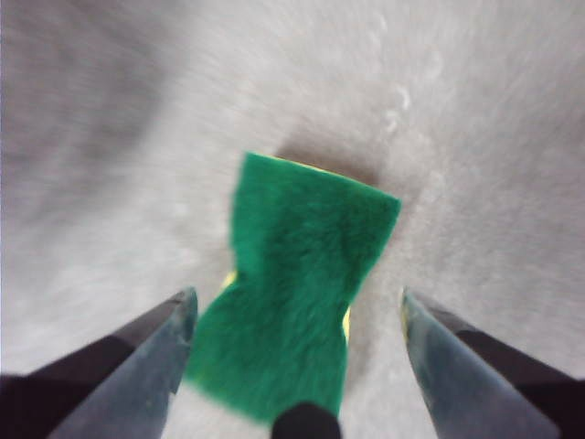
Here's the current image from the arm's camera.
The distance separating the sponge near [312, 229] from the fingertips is 4.1 cm.
